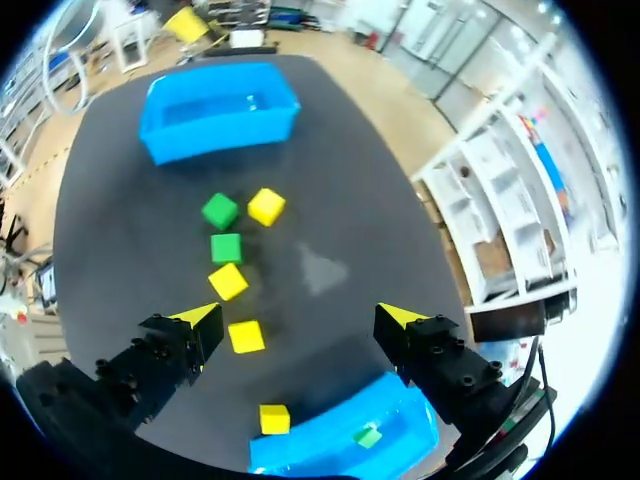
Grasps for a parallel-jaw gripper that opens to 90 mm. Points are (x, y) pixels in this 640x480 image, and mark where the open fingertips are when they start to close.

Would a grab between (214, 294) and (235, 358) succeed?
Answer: No

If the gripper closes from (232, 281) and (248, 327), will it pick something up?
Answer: No

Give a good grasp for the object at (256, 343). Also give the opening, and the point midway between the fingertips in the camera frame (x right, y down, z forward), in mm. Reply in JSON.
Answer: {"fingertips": [[223, 338], [270, 329]], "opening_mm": 54, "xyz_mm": [-66, 111, 208]}

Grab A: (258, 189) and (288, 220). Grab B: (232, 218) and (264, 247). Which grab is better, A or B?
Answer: A

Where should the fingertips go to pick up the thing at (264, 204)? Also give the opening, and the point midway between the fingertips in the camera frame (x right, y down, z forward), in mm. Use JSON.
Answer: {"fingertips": [[249, 198], [283, 222]], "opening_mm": 55, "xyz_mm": [-52, -29, 265]}

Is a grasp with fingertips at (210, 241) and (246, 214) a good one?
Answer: No

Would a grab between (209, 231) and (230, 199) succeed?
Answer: Yes

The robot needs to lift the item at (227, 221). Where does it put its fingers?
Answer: [[201, 223], [240, 203]]

